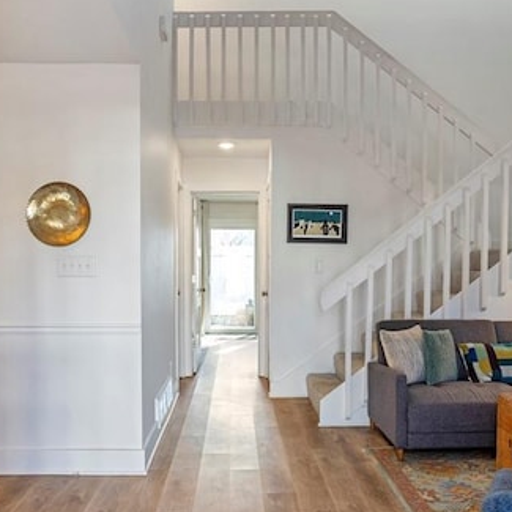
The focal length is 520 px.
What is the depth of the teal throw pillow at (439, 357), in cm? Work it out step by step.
Edge pixels: (439, 329), (442, 383)
Real span ≈ 37.6 cm
Apparent span = √((442 − 439)² + (383 − 329)²) = 54 px
Depth = focal length × real span ÷ apparent span = 520 × 37.6 ÷ 54 = 362.1 cm
